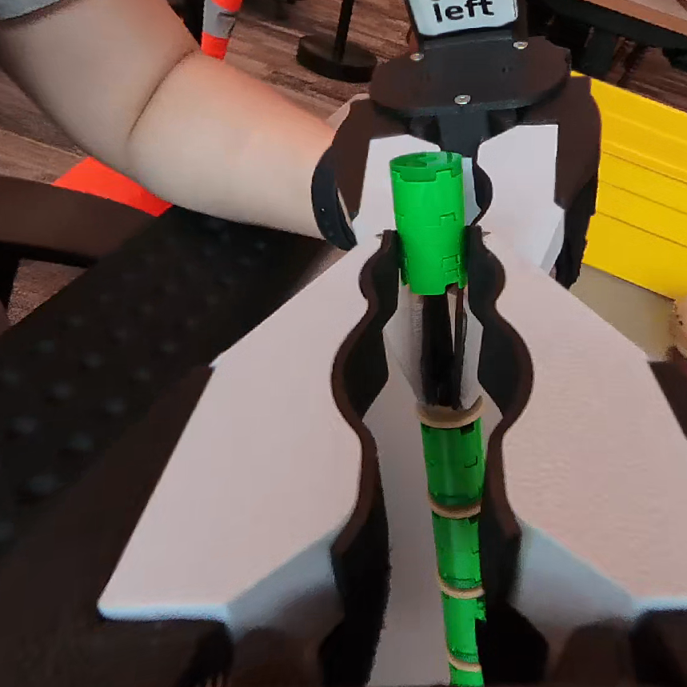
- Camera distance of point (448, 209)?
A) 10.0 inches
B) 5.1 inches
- B
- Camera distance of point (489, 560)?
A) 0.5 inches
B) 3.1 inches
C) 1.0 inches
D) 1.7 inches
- B
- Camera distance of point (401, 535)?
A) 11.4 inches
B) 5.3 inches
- A
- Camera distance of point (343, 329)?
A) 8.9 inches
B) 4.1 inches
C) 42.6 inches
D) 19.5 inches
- B
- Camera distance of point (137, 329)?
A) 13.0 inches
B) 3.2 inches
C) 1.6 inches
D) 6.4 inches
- A
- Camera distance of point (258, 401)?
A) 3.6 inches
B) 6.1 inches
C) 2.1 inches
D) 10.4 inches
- A
